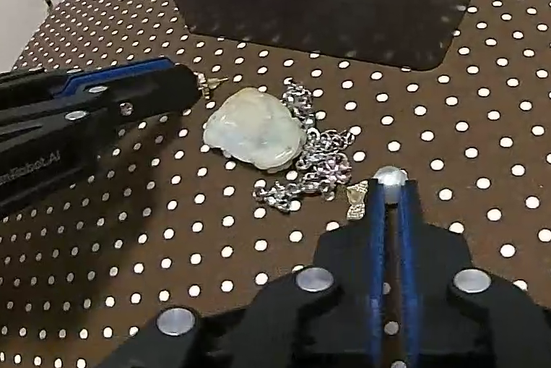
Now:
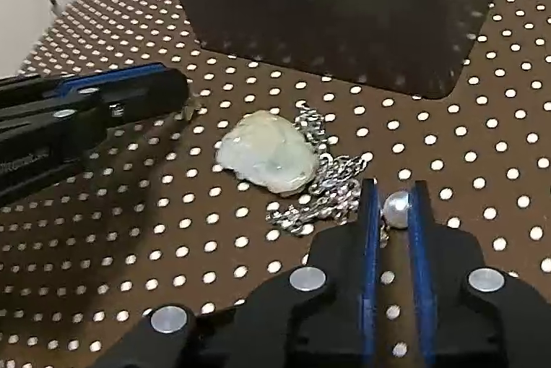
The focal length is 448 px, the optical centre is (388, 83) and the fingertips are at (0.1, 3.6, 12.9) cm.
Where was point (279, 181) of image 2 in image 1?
[265, 157]
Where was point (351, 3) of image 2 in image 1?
out of view
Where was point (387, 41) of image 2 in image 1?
[375, 15]
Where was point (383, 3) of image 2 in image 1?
out of view
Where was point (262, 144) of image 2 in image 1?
[248, 122]
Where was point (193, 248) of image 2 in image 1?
[184, 230]
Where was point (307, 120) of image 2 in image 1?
[294, 95]
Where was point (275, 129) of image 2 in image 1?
[262, 106]
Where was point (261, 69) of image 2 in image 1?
[249, 49]
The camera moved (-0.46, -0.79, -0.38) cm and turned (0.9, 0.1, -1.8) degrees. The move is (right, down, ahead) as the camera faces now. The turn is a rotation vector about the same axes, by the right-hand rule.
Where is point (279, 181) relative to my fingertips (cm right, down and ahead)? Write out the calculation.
In image 1: (265, 157)
Lens distortion: small
With the camera's turn undone = (265, 157) rotated by (-0.9, -0.1, 1.8) degrees = (261, 160)
Disparity in y = 160 − 181 = -21 px
Pixels from centre = 160 − 83 = 77 px
Depth = (focal length × move down − pixels from centre × move ahead) / disparity = (448 × (-0.79) − 77 × (-0.38)) / (-21) = (-353.92 − (-29.26)) / (-21) = -324.66 / (-21) = 15.5 cm
Right of the camera ≈ -3.9 cm
Down from the camera ≈ 3.5 cm
From the fingertips = (right, down, depth) − fingertips = (-3.9, 3.5, 15.5) − (0.1, 3.6, 12.9) = (-4.0, -0.1, 2.6) cm
If I closed now, would that point be between the fingertips? no
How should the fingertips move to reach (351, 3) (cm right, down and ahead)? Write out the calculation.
In image 1: out of view, so can't triangulate
Estimated depth ≈ 15.9 cm
Right of the camera = (x − centre x) × depth / focal length = (351 − 388) × 15.9 / 448 = -1.3 cm
Down from the camera = (y − centre y) × depth / focal length = (3 − 83) × 15.9 / 448 = -2.8 cm
From the fingertips = (right, down, depth) − fingertips = (-1.3, -2.8, 15.9) − (0.1, 3.6, 12.9) = (-1.4, -6.4, 3.0) cm
If I closed now, would that point be between the fingertips? no
